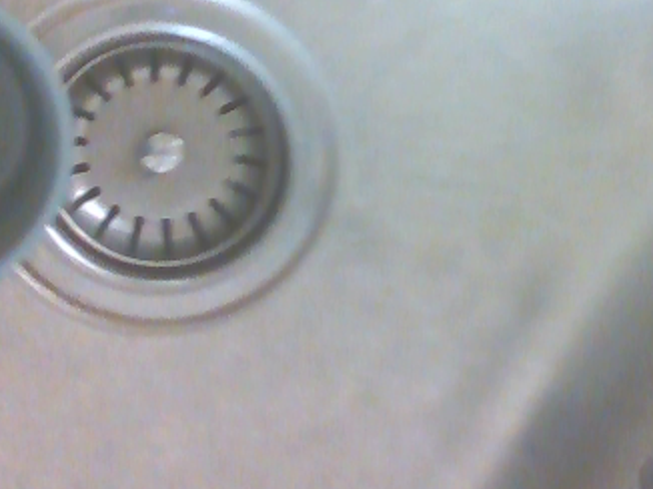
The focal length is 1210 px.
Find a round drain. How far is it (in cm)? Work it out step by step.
Position in the image: (179, 133)
Edge pixels: (170, 272), (180, 42)
Span in pixels = √((180 − 170)² + (272 − 42)²) = 230 px
Physical span ≈ 7.8 cm
Distance = focal length × physical span ÷ span in pixels = 1210 × 7.8 ÷ 230 = 41.0 cm
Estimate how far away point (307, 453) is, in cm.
42.6
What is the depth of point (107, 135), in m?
0.406
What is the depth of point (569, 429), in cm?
43.9
